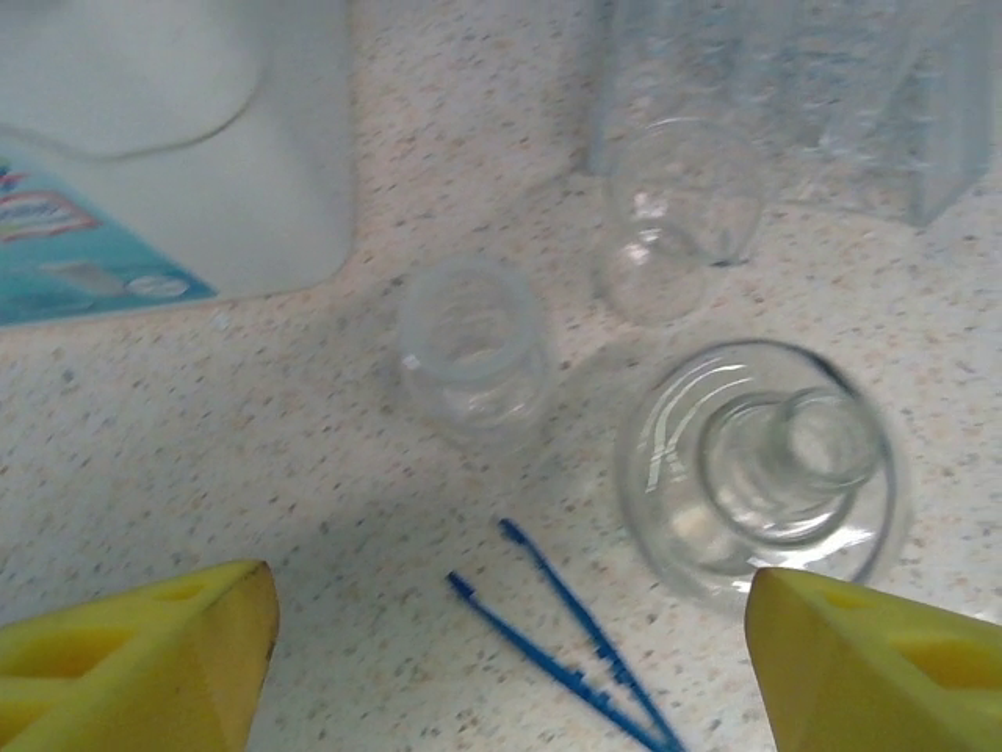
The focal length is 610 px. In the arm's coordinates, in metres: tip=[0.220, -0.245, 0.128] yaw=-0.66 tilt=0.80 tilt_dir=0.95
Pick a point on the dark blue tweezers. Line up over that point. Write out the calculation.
Dark blue tweezers: pixel (572, 680)
Going straight down, the gripper lands at: (525, 590)
Offset right in the picture ≈ 0.014 m
Offset up in the picture ≈ -0.027 m
Picture right, in the arm's axes = (cos(yaw), sin(yaw)) = (cos(-0.66), sin(-0.66)) = (0.790, -0.613)
Picture up, in the arm's axes = (-sin(yaw), cos(yaw)) = (0.613, 0.790)
Move = offset right × picture right + offset up × picture up = 0.014 × (0.790, -0.613) + (-0.027) × (0.613, 0.790) = (-0.005, -0.030) m
Goal = tip + move = (0.220, -0.245) + (-0.005, -0.030) = (0.215, -0.275) m
Distance to move = √((-0.005)² + (-0.030)²) = 0.030 m
Lined up before moving (within 0.02 m)? 0.030 ≥ 0.02, so no
